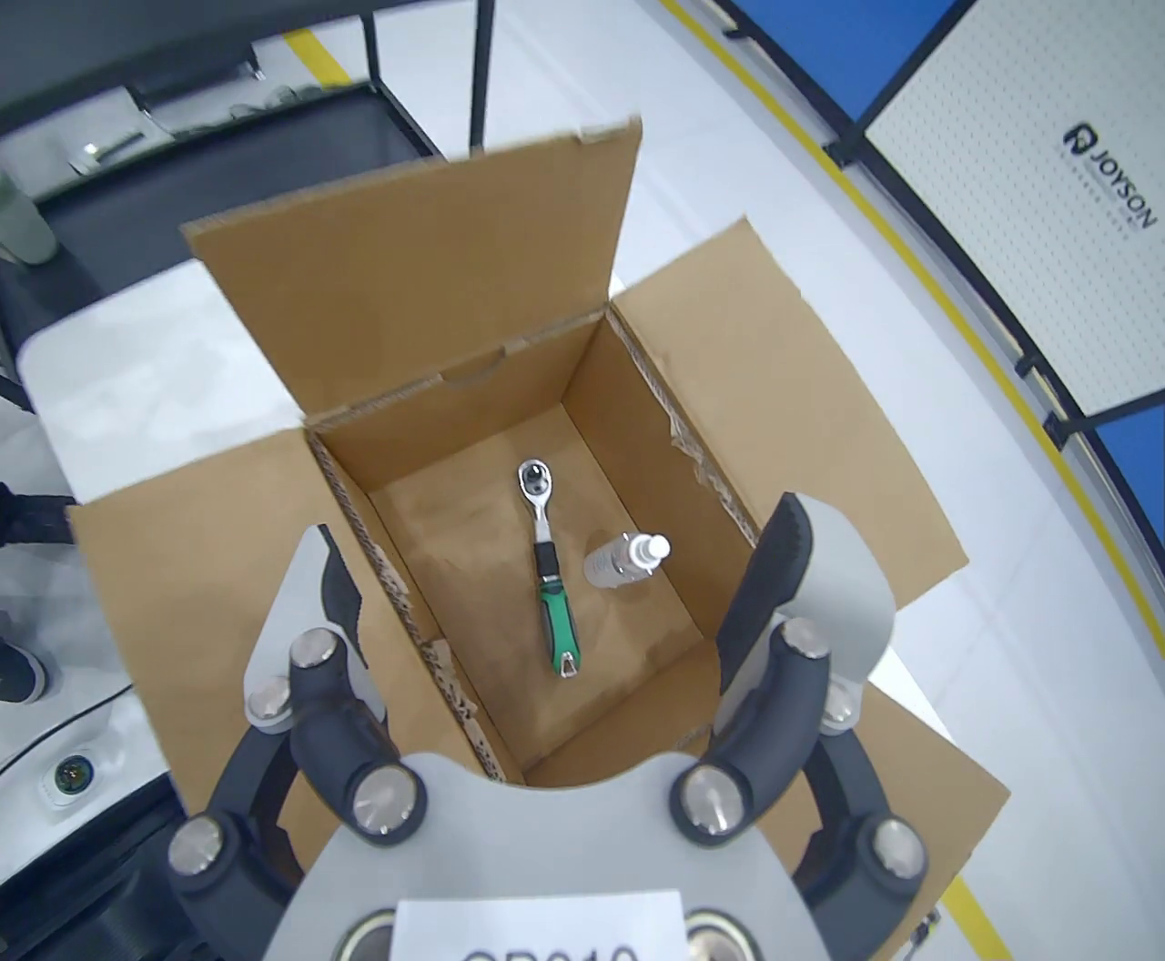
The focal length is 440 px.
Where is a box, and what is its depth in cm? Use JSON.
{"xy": [437, 273], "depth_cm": 23.4}
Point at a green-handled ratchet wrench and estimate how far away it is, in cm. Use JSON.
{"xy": [551, 582], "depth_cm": 40.5}
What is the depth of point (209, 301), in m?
0.427
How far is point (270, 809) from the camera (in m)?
0.076
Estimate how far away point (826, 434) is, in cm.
31.4
